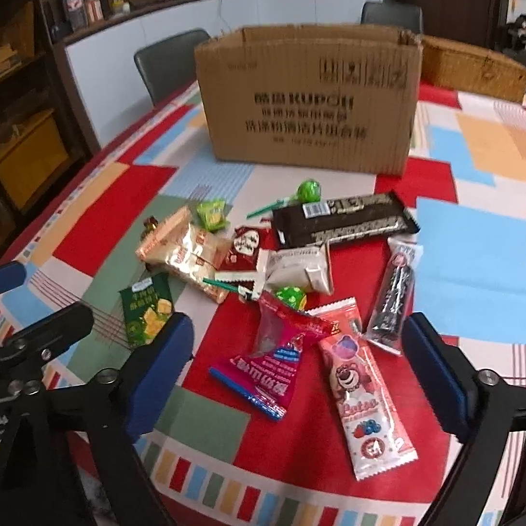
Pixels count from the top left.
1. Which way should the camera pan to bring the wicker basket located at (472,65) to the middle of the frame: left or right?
right
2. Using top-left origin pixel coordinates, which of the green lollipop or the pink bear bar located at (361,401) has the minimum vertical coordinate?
the green lollipop
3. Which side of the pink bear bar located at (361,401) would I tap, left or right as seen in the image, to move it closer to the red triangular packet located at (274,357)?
right
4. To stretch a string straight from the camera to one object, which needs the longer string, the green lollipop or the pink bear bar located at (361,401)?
the green lollipop
